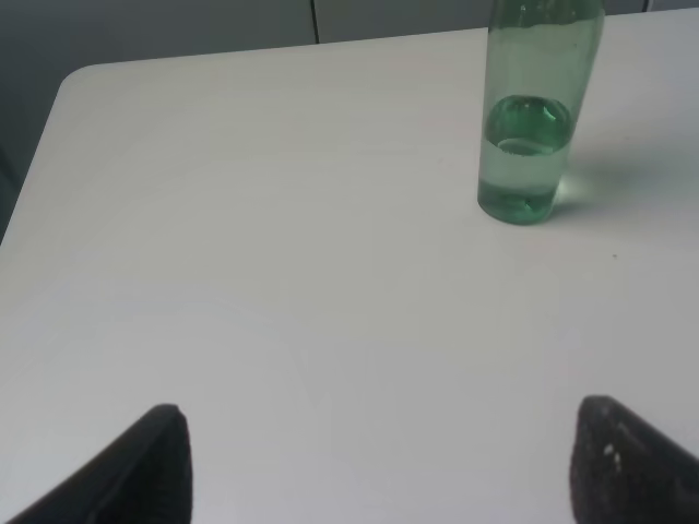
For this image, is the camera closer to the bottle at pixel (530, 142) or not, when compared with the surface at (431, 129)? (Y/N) Y
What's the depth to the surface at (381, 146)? That's 0.575m.
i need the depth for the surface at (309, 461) Looks like 0.379m.
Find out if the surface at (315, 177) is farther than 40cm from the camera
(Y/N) Y
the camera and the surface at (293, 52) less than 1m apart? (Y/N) Y
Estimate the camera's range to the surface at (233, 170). Roughly 0.565m from the viewpoint.
